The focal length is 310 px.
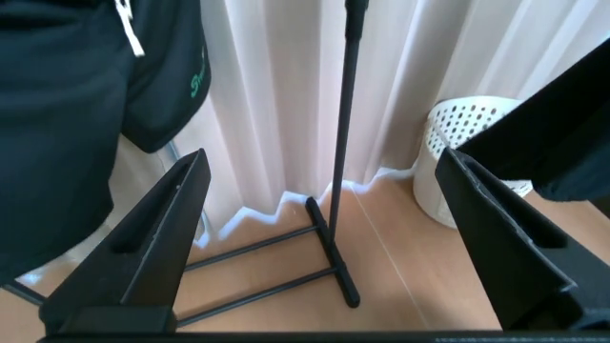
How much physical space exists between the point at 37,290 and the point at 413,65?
1.350 metres

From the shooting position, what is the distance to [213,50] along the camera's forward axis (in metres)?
0.630

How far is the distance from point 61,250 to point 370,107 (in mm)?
784

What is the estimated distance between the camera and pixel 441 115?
1097 mm

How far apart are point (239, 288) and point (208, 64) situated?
2.272 ft

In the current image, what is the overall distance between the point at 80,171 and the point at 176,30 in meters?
0.249

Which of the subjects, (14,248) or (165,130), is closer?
(14,248)

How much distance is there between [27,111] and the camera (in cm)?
29.7

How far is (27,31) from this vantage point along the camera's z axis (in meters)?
0.297

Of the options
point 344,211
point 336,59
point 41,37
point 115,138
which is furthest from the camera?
point 344,211

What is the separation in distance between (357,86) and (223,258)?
27.58 inches

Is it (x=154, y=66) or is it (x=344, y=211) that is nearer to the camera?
(x=154, y=66)

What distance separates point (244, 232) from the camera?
1.121m

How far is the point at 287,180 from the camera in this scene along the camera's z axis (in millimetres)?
1127

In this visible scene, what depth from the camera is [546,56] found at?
98.3 centimetres

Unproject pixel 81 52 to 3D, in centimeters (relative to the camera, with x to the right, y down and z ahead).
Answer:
(-24.6, -13.0, 34.4)

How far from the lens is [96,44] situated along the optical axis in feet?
1.173

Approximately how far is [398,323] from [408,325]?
0.088ft

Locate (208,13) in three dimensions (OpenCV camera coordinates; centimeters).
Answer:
(-17.3, -28.4, 56.8)

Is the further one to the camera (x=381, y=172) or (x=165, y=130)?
(x=381, y=172)

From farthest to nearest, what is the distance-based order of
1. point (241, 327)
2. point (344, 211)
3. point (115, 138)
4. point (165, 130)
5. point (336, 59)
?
point (344, 211) → point (241, 327) → point (336, 59) → point (165, 130) → point (115, 138)

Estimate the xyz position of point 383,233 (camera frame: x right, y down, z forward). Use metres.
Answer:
(0.283, 0.226, 1.099)

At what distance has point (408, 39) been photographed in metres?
0.750
